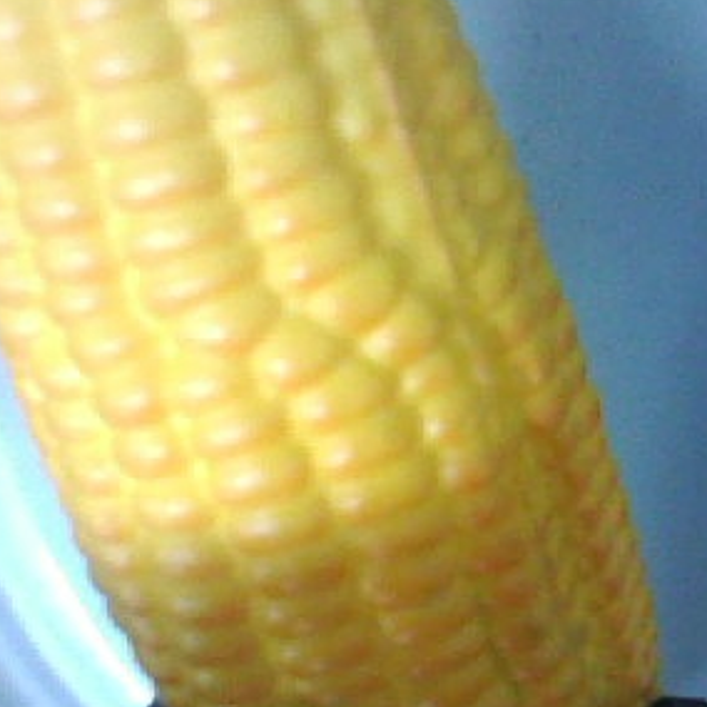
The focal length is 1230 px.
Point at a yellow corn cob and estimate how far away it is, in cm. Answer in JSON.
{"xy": [235, 195], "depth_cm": 8.2}
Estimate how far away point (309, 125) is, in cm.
8.2
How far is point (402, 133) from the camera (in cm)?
8.5
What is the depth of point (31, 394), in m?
0.092
